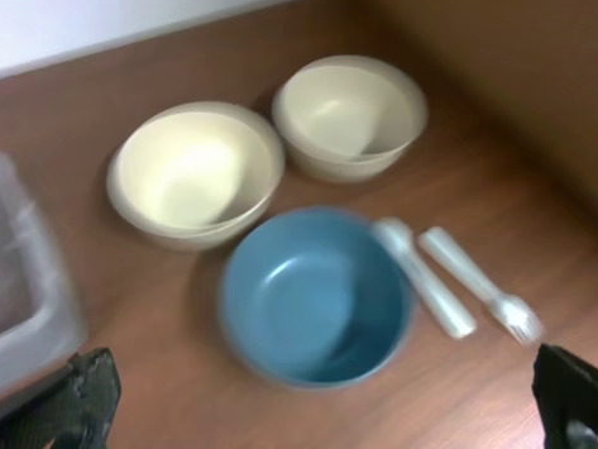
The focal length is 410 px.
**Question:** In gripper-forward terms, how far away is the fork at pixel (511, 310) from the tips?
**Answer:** 27.6 cm

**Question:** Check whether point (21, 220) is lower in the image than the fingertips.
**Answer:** no

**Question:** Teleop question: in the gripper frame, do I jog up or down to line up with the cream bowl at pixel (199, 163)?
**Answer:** down

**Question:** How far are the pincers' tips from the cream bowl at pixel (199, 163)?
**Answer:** 44.6 cm

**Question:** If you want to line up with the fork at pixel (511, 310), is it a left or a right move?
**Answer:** right

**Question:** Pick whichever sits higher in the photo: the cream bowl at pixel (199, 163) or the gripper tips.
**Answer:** the cream bowl at pixel (199, 163)

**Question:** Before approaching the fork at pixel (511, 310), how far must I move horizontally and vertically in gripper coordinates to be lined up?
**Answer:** right by 20.2 cm and down by 19.0 cm

